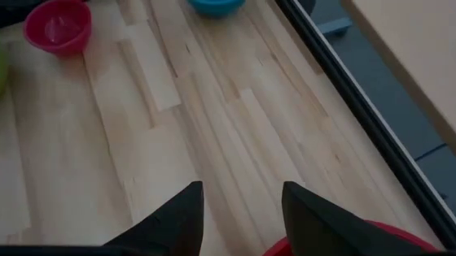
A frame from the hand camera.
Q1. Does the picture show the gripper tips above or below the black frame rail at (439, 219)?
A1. above

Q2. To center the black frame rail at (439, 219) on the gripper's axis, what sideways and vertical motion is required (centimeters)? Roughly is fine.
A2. right: 30 cm; down: 16 cm

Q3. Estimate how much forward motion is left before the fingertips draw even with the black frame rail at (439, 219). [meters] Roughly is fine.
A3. around 0.21 m

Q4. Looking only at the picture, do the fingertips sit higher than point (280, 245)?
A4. yes

